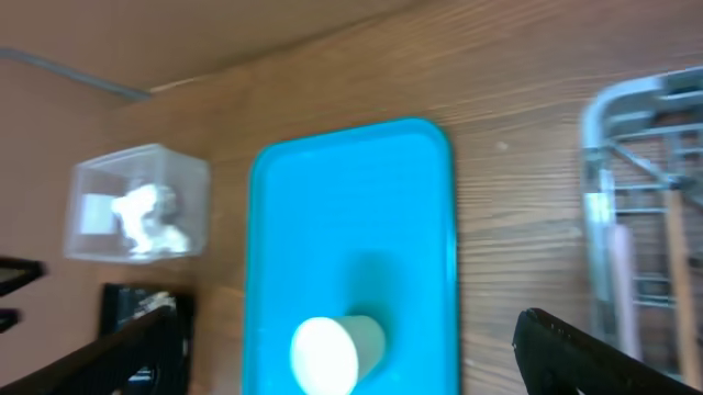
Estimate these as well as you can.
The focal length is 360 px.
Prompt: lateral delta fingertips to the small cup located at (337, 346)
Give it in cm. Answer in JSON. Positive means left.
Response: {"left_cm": 1.1}

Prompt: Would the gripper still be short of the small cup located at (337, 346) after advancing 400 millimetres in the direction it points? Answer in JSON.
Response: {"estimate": false}

